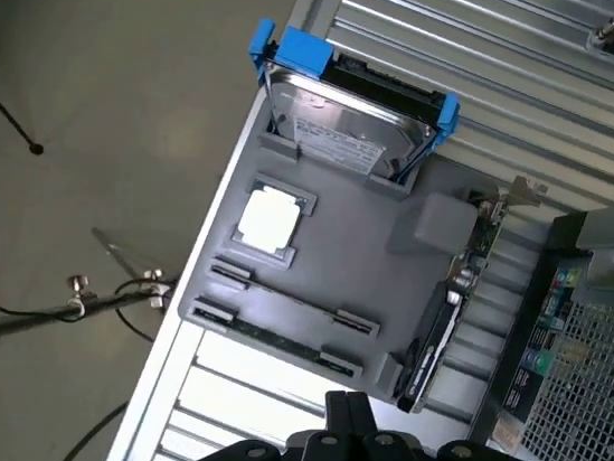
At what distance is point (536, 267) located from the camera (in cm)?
36.7

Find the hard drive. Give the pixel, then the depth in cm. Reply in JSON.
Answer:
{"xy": [350, 124], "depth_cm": 25.8}

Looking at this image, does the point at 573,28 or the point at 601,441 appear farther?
the point at 573,28

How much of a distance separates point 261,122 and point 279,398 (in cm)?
23.7

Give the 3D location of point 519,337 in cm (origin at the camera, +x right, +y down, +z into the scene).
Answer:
(17.6, 8.8, 35.8)

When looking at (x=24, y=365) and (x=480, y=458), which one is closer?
(x=480, y=458)

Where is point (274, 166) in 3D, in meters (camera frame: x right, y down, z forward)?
(-0.028, -0.055, 0.377)

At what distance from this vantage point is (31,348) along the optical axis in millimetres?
1228

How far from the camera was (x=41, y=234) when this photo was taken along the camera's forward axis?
125.2cm

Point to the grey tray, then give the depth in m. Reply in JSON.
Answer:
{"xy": [380, 244], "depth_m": 0.372}

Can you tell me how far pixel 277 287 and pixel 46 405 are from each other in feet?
3.892

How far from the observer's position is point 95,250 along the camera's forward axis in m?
1.247

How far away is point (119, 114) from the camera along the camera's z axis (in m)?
1.285

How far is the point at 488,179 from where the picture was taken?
38.2cm

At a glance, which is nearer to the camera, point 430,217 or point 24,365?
point 430,217

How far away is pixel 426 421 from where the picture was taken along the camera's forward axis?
1.202 feet

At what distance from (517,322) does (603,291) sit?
79 millimetres

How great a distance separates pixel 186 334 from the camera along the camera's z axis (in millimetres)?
374

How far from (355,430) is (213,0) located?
1434mm
